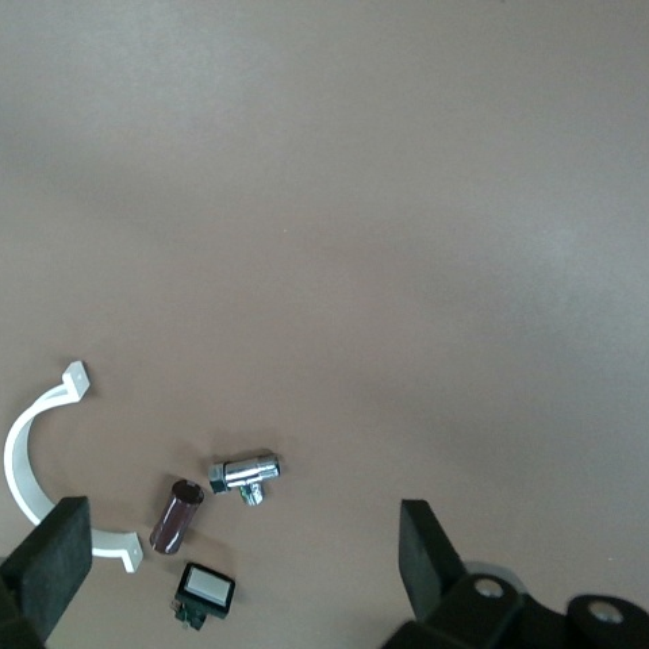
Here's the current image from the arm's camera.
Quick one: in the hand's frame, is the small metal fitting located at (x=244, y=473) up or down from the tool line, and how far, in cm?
down: 8

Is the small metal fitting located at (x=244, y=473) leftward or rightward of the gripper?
left

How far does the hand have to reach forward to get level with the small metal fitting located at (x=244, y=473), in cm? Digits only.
27

